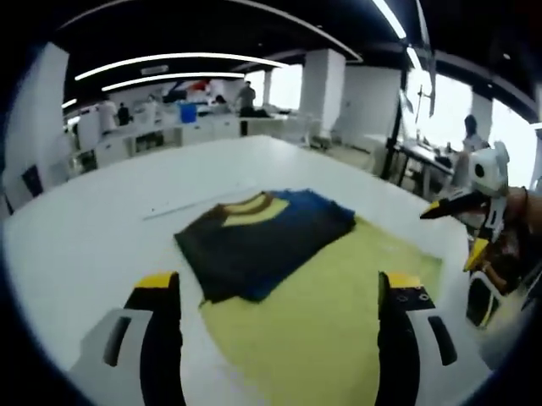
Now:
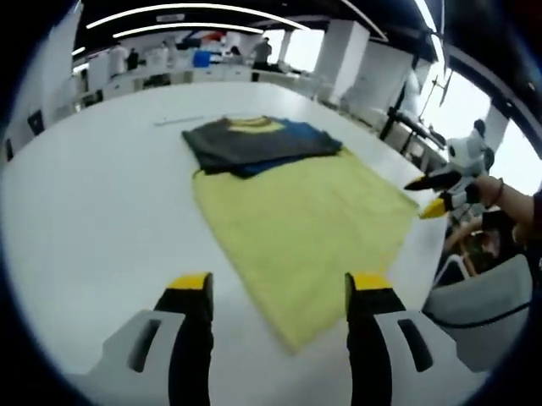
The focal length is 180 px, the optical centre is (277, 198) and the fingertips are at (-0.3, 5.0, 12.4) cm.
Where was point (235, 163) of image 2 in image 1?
[241, 285]
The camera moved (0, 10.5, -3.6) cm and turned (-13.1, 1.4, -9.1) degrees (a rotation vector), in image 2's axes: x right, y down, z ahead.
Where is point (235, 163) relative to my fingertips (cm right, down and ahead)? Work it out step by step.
Same point in image 1: (241, 285)
Lens distortion: too large to triangulate
Depth ~ 26.2 cm
Right of the camera ~ -6.3 cm
Down from the camera ~ -5.2 cm
Offset = (right, down, depth) - fingertips = (-6.3, -5.2, 26.2) - (-0.3, 5.0, 12.4) = (-6.0, -10.2, 13.8) cm
Between the fingers? no
